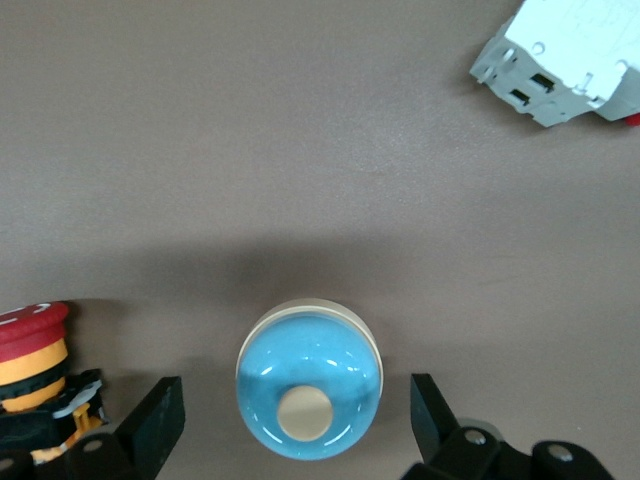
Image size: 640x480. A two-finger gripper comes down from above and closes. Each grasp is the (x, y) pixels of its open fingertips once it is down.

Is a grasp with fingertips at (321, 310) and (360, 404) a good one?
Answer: No

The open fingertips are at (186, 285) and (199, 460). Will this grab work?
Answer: No

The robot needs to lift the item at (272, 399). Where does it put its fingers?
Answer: [[219, 359], [407, 377]]

